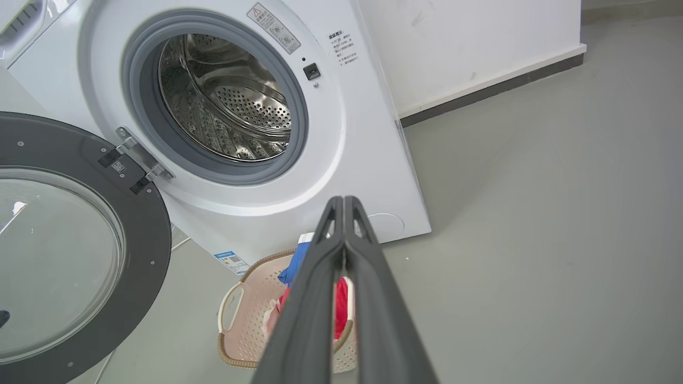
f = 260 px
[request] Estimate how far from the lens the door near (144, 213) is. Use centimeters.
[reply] 54.1 centimeters
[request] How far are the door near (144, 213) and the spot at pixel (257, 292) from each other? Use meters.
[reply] 0.314 meters
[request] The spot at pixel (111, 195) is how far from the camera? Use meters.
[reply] 0.493 meters
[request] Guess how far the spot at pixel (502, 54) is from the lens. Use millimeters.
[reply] 914 millimeters
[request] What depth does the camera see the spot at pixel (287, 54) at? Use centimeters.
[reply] 41.8 centimeters
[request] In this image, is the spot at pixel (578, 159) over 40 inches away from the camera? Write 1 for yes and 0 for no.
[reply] 0
